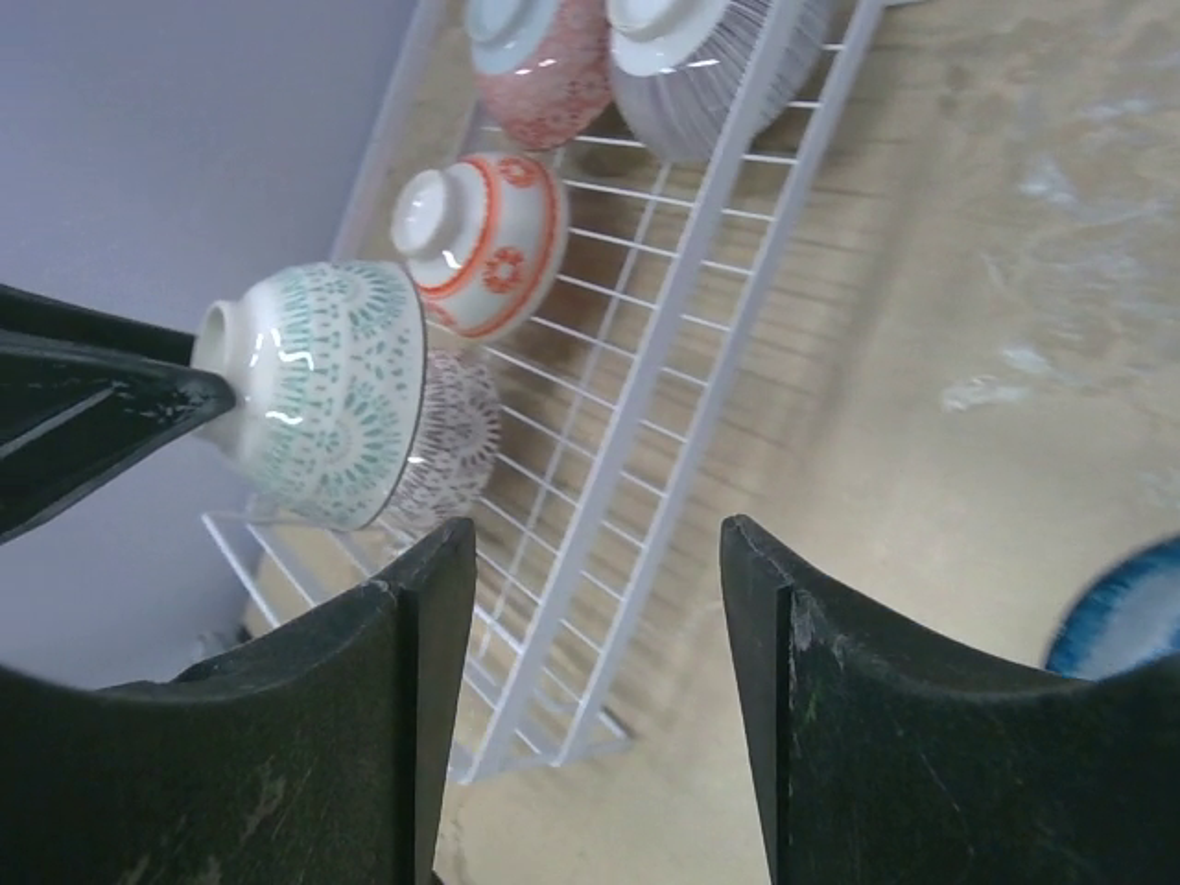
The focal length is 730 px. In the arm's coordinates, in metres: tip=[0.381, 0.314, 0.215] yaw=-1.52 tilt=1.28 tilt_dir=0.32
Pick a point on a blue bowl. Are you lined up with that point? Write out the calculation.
Blue bowl: pixel (1125, 622)
Going straight down, the gripper lands at: (921, 593)
Offset right in the picture ~ 0.071 m
Offset up in the picture ~ -0.016 m
Picture right, in the arm's axes = (cos(yaw), sin(yaw)) = (cos(-1.52), sin(-1.52)) = (0.051, -0.999)
Picture up, in the arm's axes = (-sin(yaw), cos(yaw)) = (0.999, 0.051)
Move = offset right * picture right + offset up * picture up = 0.071 * (0.051, -0.999) + (-0.016) * (0.999, 0.051) = (-0.012, -0.072) m
New position = tip + move = (0.381, 0.314) + (-0.012, -0.072) = (0.369, 0.242) m
Length of the move = sqrt((-0.012)**2 + (-0.072)**2) = 0.073 m
Lined up (within 0.02 m)? 0.073 >= 0.02, so no
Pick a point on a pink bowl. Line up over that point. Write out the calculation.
Pink bowl: pixel (542, 63)
Going straight down, the gripper lands at: (921, 593)
Offset right in the picture ~ -0.127 m
Offset up in the picture ~ 0.278 m
Picture right, in the arm's axes = (cos(yaw), sin(yaw)) = (cos(-1.52), sin(-1.52)) = (0.051, -0.999)
Picture up, in the arm's axes = (-sin(yaw), cos(yaw)) = (0.999, 0.051)
Move = offset right * picture right + offset up * picture up = -0.127 * (0.051, -0.999) + 0.278 * (0.999, 0.051) = (0.271, 0.141) m
New position = tip + move = (0.381, 0.314) + (0.271, 0.141) = (0.652, 0.455) m
Length of the move = sqrt(0.271**2 + 0.141**2) = 0.305 m
Lined up before the move (within 0.02 m)? 0.305 >= 0.02, so no
